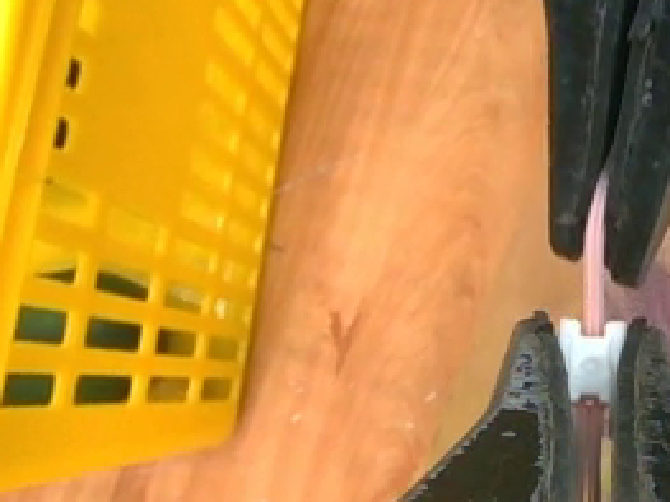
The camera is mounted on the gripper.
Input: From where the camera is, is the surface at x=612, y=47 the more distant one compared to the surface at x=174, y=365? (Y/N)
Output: N
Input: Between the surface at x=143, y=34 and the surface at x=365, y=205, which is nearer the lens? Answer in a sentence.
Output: Pretty sure it's the surface at x=143, y=34.
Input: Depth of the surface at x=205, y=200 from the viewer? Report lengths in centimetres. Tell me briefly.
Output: Estimated at 38.5 cm.
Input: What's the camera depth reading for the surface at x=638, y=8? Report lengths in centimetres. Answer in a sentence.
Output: I'd say 13.5 cm.
